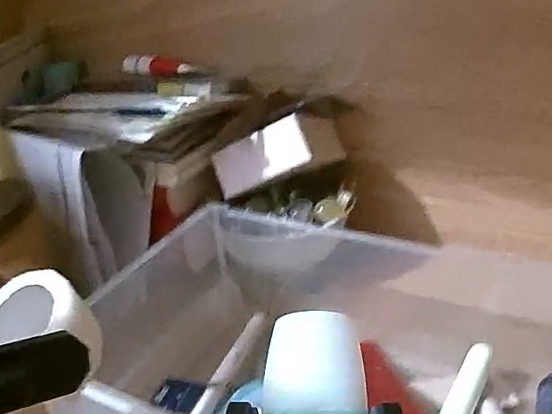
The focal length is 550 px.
Input: Someone sharing the camera's viewpoint is told to glance toward the roll. With 12 o'clock straight ahead, should they glance nearer 3 o'clock or 9 o'clock?
Output: 9 o'clock
Input: Which arrow key, right or left, moves a cursor on this image from the pale cap seen at x=315, y=366 toward the roll?
Output: left
